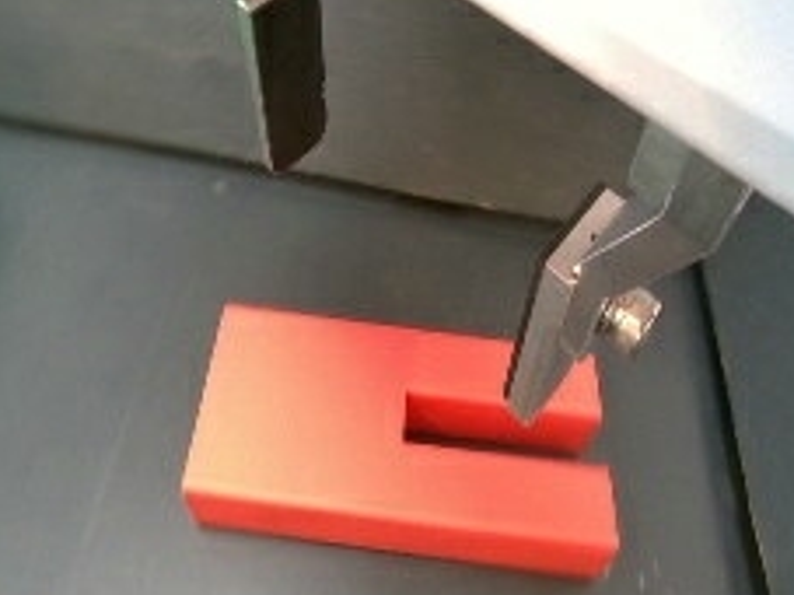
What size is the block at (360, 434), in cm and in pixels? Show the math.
True size ≈ 14.7 cm
Endpoints: (200, 412), (602, 468)
Size in pixels = √((602 − 200)² + (468 − 412)²) = 406 px
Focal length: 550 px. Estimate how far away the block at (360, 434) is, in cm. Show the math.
Depth = focal length × true size / size in pixels = 550 × 14.7 / 406 = 19.9 cm
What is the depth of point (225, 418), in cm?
20.0
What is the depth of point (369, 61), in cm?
26.9
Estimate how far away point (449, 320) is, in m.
0.255
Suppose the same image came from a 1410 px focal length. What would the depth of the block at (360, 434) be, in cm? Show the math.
Depth = focal length × true size / size in pixels = 1410 × 14.7 / 406 = 51.1 cm
